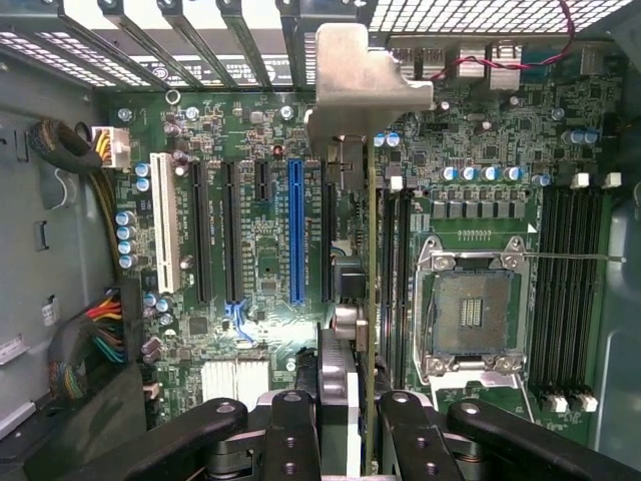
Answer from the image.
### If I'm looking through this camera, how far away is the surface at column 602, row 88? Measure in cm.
Depth: 24.5 cm.

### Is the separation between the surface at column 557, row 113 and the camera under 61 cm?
yes

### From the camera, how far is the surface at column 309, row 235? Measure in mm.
Close to 253 mm.

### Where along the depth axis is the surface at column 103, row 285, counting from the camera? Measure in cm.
Close to 24.5 cm.

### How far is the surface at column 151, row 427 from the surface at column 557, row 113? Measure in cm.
Straight line: 33.8 cm.

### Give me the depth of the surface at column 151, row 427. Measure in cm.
Somewhere near 27.0 cm.

